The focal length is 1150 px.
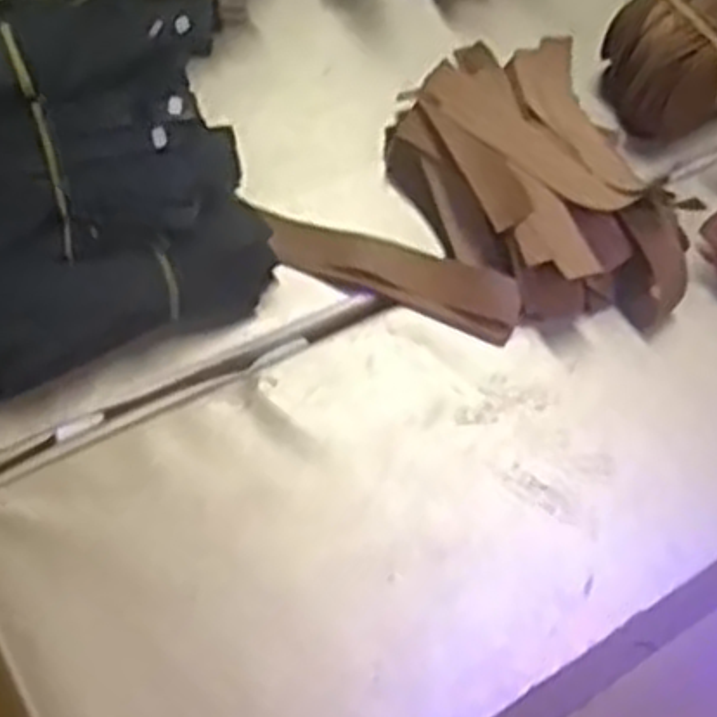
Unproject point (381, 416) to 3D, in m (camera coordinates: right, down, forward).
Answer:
(0.010, 0.025, 0.486)

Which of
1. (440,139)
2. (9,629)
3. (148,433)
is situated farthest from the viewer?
(440,139)

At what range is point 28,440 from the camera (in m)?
0.48

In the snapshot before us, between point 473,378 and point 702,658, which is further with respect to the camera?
point 473,378

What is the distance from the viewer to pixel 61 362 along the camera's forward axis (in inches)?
19.35

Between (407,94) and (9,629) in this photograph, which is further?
(407,94)

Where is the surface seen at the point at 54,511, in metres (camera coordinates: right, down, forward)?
(-0.124, 0.062, 0.456)

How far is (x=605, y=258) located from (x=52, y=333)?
240 mm

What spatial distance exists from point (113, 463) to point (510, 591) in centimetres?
17.0

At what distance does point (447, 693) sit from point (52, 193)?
0.862ft

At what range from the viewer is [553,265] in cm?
49.9

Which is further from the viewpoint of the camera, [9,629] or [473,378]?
[473,378]

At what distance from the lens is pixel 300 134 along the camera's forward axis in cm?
58.1

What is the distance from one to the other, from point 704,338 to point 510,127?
0.422 feet

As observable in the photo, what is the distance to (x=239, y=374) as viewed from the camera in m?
0.50

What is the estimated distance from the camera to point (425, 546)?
1.483 ft

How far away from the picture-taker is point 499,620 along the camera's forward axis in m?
0.44

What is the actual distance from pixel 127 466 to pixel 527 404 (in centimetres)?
17.1

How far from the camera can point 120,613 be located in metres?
0.43

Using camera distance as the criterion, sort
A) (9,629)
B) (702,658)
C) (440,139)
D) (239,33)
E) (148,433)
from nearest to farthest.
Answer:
(702,658), (9,629), (148,433), (440,139), (239,33)

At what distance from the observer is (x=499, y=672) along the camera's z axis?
0.43 m

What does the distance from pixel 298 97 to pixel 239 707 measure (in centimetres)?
31.8

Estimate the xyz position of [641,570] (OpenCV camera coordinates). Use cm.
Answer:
(11.1, 8.4, 45.2)
